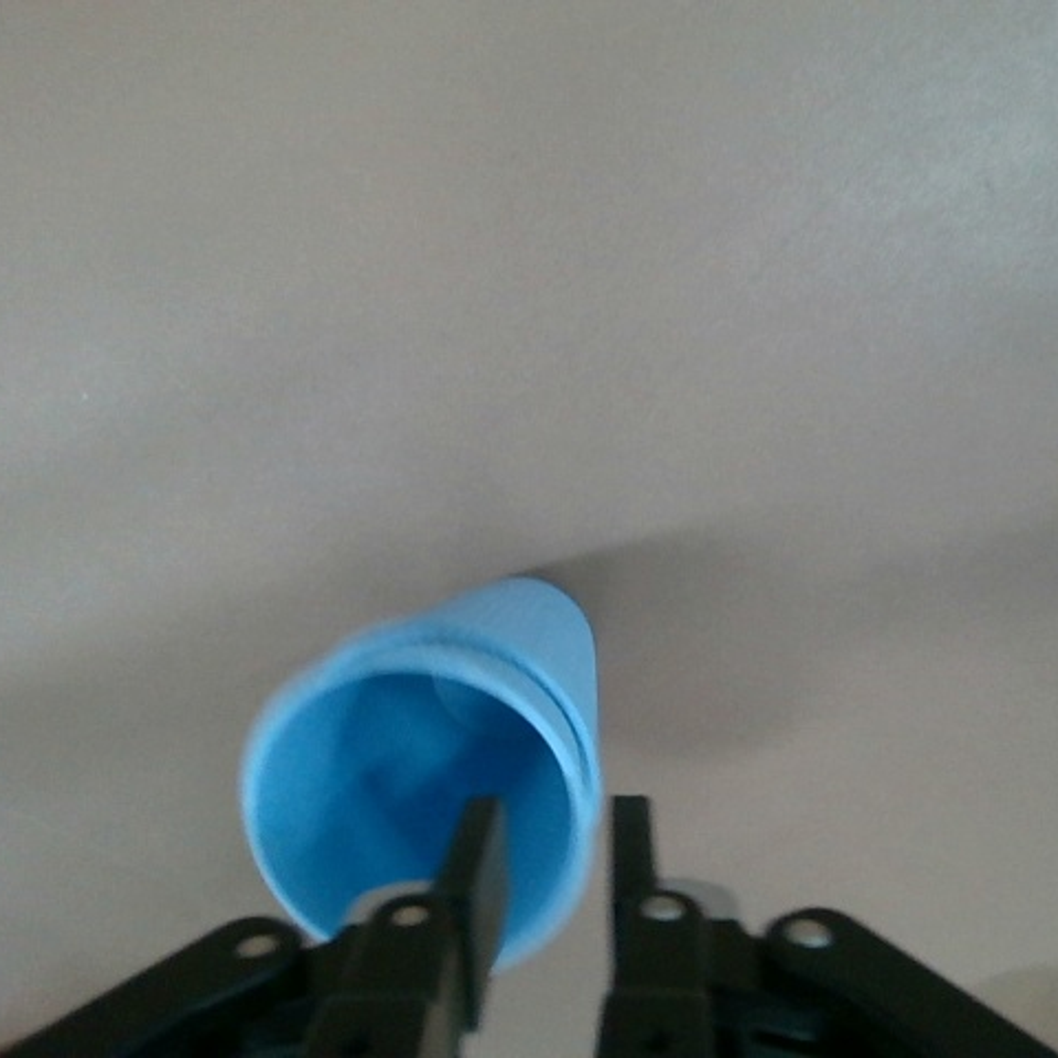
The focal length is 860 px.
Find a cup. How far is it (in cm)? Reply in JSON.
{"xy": [452, 704], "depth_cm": 28.5}
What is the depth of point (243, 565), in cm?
32.4
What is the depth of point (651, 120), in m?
0.28
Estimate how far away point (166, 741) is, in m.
0.34
